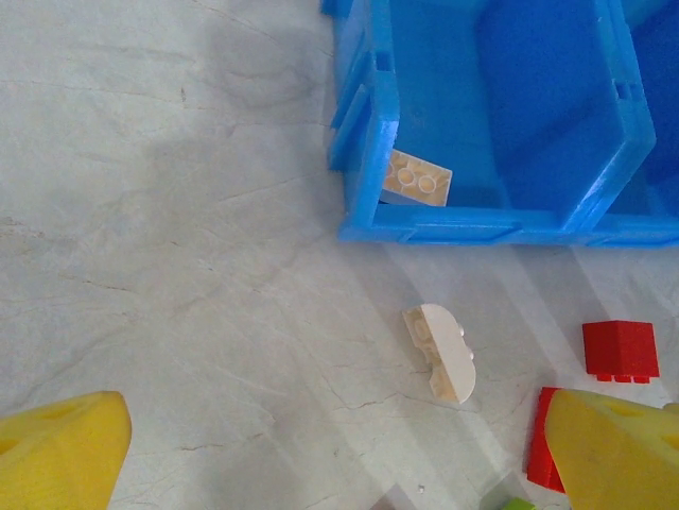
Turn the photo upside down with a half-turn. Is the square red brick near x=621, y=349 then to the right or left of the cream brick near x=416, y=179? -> left
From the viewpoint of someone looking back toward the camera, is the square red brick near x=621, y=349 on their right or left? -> left
